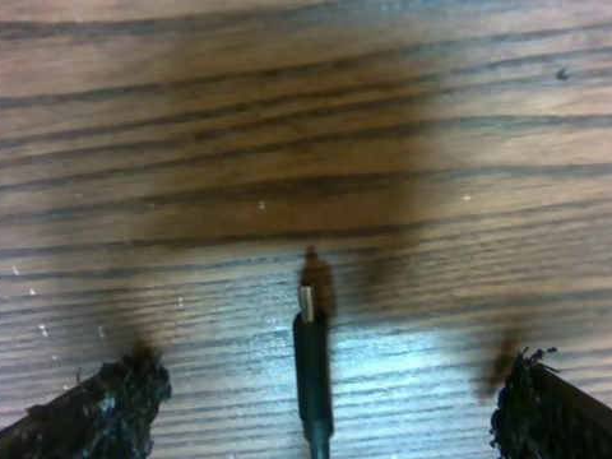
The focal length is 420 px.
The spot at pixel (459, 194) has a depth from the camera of 8.3 cm.
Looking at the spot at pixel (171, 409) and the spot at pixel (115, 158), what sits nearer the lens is the spot at pixel (115, 158).
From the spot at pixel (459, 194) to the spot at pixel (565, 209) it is 2.3 cm.
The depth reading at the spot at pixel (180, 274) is 9.2 cm.
